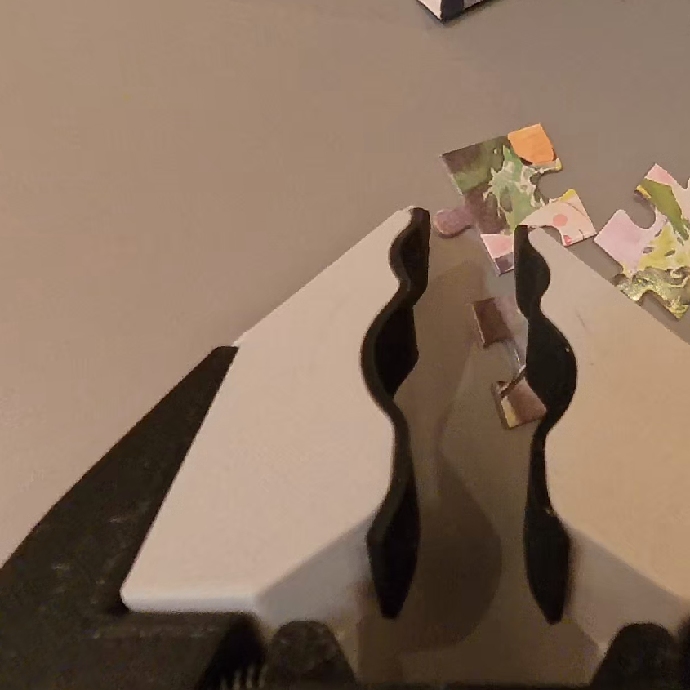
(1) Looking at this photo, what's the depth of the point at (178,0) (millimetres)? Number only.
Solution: 164
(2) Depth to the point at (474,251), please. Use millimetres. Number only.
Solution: 159
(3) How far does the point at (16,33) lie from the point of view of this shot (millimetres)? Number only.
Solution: 158
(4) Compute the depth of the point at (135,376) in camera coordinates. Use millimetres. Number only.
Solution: 146
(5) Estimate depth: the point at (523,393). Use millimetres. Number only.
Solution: 153
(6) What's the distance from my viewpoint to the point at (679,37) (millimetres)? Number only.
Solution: 181
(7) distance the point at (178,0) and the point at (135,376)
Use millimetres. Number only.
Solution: 91
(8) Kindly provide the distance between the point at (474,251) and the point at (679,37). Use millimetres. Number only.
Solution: 104
